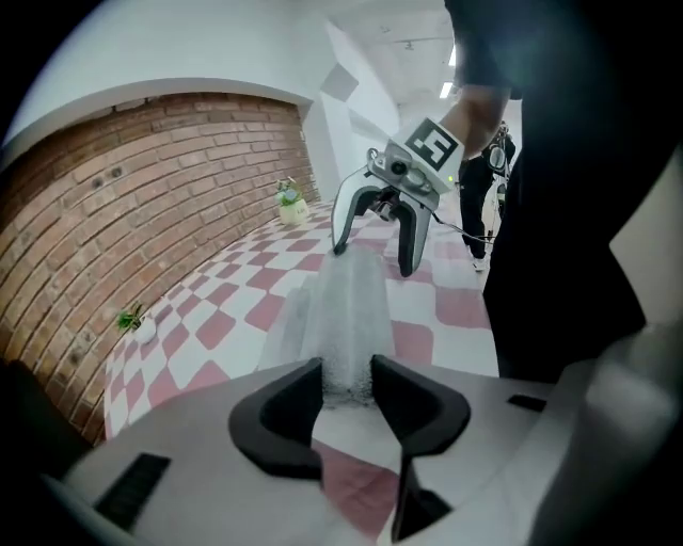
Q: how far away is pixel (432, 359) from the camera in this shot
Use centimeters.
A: The camera is 13.4 centimeters from pixel (432, 359).
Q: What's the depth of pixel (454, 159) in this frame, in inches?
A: I'd estimate 5.8 inches.
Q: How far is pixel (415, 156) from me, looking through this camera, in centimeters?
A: Pixel (415, 156) sits about 15.1 centimeters away.
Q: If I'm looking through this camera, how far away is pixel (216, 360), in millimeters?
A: Approximately 170 millimeters.
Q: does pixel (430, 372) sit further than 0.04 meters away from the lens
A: yes
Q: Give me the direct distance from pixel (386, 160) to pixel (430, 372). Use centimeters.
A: Just about 20.7 centimeters.
